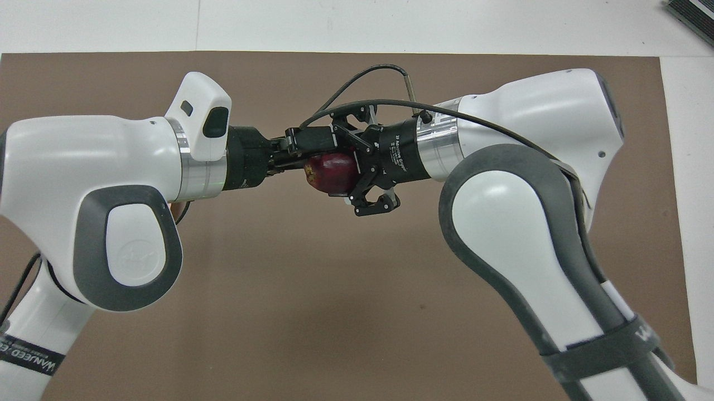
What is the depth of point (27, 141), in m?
0.302
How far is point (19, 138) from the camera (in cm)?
30.1
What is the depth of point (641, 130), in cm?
91.2
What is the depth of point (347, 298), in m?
0.853
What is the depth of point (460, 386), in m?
0.825
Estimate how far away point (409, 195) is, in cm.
88.5
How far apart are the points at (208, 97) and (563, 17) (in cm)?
95.9
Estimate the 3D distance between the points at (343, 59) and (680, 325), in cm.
98.1
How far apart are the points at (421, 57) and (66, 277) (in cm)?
84.2
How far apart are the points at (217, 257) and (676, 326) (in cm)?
103.7
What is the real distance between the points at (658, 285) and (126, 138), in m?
1.051
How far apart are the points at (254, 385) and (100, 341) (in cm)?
34.1
